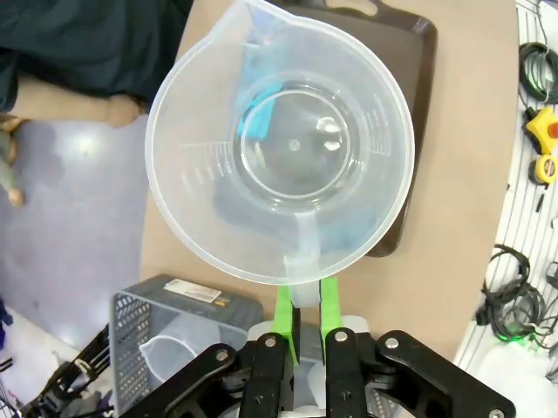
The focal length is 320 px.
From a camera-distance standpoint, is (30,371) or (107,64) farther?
(30,371)

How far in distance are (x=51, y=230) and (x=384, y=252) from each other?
6.423ft

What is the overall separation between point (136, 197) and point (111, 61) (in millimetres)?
1126

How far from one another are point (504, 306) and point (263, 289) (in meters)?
0.541

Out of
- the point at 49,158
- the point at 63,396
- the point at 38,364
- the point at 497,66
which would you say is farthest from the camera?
the point at 38,364

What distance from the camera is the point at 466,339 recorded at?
607mm

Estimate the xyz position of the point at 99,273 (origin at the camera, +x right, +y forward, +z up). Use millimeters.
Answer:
(-1031, 1583, -341)

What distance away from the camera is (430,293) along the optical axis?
18.82 inches

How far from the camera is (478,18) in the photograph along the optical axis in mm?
408

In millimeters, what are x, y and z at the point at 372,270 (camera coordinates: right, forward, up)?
(147, 486, -90)

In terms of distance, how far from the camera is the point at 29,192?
1601 mm

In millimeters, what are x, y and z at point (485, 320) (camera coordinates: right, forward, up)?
(452, 571, -234)

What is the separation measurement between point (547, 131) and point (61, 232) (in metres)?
2.209

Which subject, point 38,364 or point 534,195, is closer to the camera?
point 534,195

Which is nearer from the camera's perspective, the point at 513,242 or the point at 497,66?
the point at 497,66

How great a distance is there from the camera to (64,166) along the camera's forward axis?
1.538 m

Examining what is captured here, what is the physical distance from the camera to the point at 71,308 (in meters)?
1.654

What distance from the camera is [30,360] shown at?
5.895ft

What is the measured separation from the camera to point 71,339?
169.2 cm

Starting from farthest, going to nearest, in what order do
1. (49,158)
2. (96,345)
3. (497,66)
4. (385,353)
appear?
1. (49,158)
2. (96,345)
3. (497,66)
4. (385,353)

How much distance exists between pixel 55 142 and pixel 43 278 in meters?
0.903

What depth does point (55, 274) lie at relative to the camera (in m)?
1.643

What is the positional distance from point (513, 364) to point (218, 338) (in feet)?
2.287
